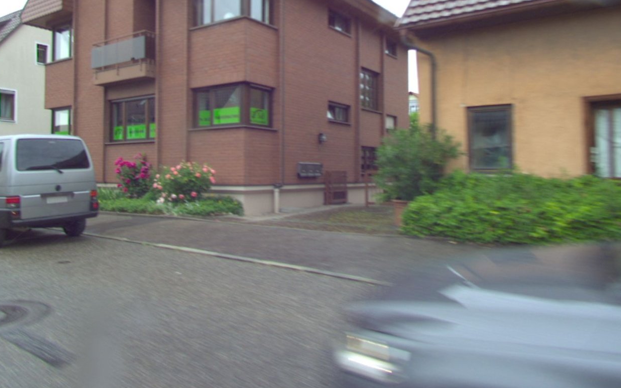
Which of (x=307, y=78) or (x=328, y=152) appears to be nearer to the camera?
(x=307, y=78)

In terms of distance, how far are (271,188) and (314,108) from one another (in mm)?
3209

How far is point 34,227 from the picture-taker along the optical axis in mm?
8267

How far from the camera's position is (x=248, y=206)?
42.8ft

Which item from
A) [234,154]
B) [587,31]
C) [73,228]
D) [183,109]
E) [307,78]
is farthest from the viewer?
[307,78]

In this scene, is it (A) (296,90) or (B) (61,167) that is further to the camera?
(A) (296,90)

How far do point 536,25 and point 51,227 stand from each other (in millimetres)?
9276

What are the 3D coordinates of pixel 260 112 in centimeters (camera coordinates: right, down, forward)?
(-138, -216, 1361)

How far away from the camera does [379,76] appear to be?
19649mm

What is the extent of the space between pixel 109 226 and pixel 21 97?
15962mm

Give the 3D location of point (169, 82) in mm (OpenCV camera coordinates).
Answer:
(-4064, -3116, 13996)

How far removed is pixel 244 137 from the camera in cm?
1262

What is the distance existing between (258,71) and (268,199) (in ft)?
11.1

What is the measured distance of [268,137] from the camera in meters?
13.4

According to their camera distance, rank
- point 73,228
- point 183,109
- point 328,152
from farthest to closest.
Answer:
point 328,152, point 183,109, point 73,228

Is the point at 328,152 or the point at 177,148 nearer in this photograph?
the point at 177,148

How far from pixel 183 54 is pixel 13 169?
6.81 meters

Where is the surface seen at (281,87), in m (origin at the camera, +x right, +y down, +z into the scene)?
(-0.82, -2.86, 13.71)

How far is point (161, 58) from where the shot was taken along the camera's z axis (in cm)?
1407

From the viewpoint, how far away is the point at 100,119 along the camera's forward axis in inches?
621

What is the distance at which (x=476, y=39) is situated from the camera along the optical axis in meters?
9.66

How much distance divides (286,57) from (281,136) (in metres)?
2.29

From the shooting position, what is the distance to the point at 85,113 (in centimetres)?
1617
